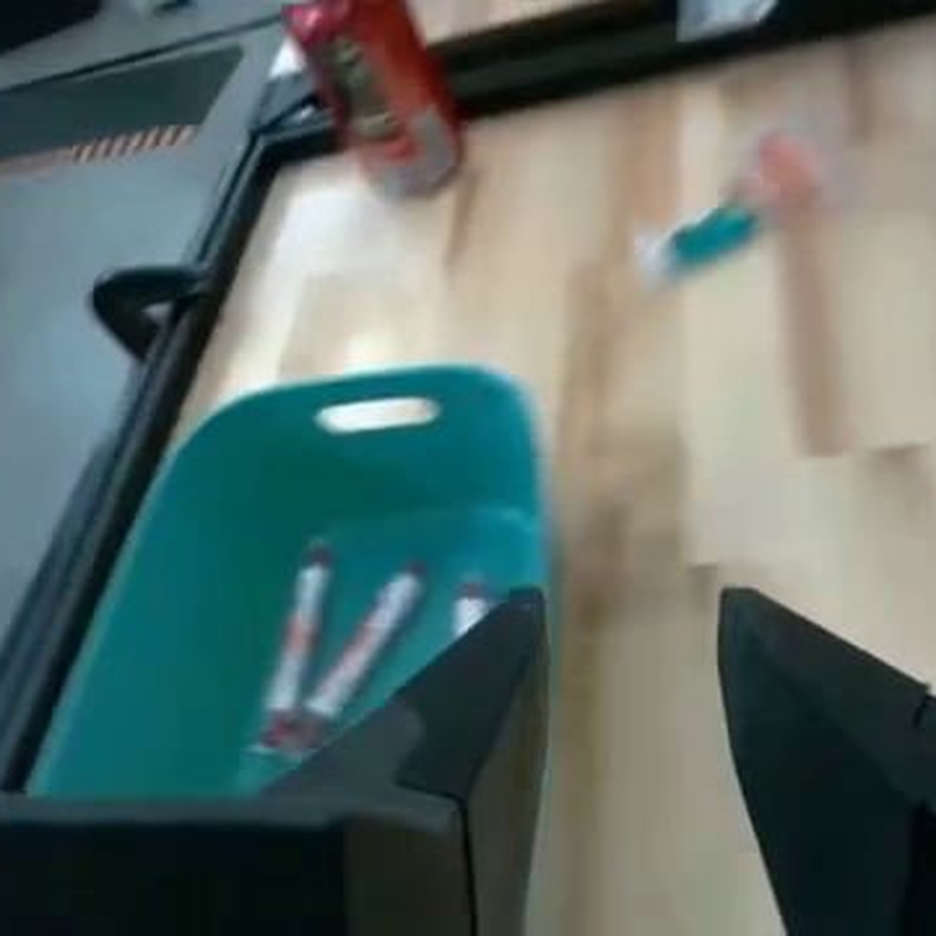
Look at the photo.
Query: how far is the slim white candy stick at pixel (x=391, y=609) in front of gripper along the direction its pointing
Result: 19.3 cm
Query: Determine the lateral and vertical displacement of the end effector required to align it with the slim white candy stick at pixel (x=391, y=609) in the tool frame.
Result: Left: 7.6 cm, then down: 10.5 cm
